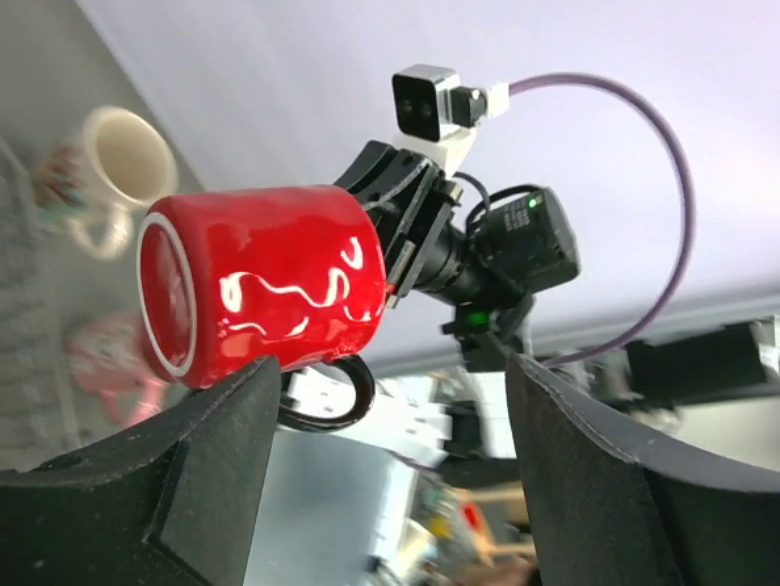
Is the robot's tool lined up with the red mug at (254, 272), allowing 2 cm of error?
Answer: no
